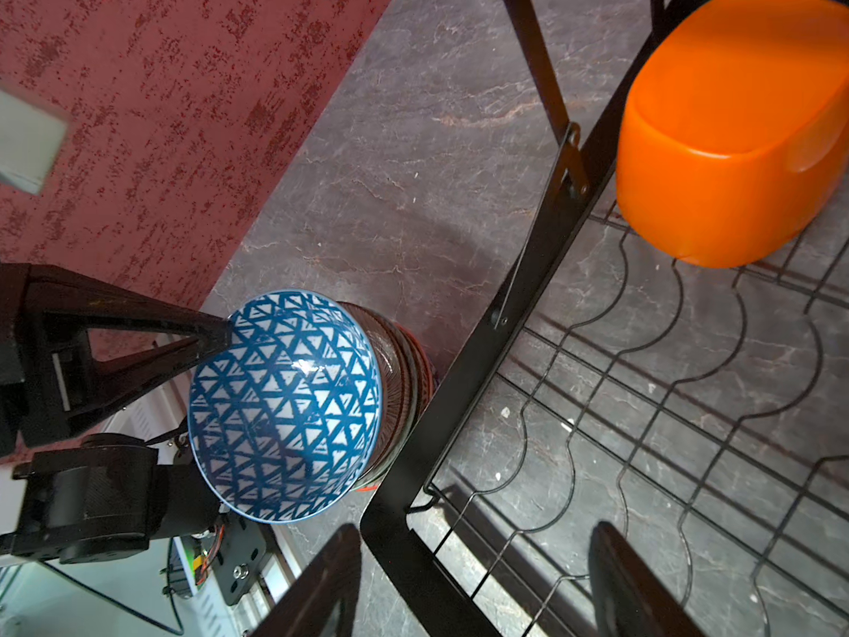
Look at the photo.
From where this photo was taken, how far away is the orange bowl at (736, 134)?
168 millimeters.
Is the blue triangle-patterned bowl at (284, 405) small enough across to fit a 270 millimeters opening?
Yes.
